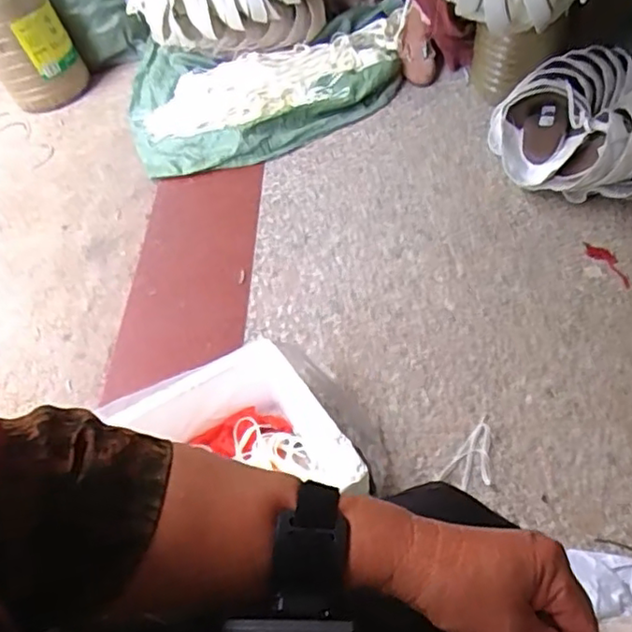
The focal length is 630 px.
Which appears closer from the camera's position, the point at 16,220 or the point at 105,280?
the point at 105,280

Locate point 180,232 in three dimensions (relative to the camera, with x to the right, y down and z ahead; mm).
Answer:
(-256, -160, 1251)

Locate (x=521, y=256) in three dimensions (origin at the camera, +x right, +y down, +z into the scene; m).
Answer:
(0.382, -0.110, 1.141)

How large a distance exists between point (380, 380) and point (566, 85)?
0.712 m

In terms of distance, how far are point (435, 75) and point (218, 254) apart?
70.0cm

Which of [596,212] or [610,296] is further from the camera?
[596,212]

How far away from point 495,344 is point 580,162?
0.429 meters

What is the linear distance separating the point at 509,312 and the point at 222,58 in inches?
37.52

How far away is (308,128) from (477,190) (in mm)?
405

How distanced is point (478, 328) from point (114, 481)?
83.7 centimetres

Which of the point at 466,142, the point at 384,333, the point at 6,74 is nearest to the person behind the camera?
the point at 384,333

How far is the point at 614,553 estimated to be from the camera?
79.2 centimetres

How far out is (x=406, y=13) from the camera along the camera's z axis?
4.879 ft

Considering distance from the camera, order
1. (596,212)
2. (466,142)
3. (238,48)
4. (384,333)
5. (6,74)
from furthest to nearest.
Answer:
(6,74)
(238,48)
(466,142)
(596,212)
(384,333)

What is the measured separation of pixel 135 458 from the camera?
32.1 cm

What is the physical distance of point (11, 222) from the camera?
1.435m

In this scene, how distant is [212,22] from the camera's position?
151.2 centimetres

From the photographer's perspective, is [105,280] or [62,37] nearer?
[105,280]

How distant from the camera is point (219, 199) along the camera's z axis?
51.46 inches

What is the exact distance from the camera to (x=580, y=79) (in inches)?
47.56

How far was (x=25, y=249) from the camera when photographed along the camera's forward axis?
1.361m

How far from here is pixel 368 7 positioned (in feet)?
5.150

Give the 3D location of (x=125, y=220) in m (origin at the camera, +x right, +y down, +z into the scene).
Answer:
(-0.379, -0.192, 1.324)
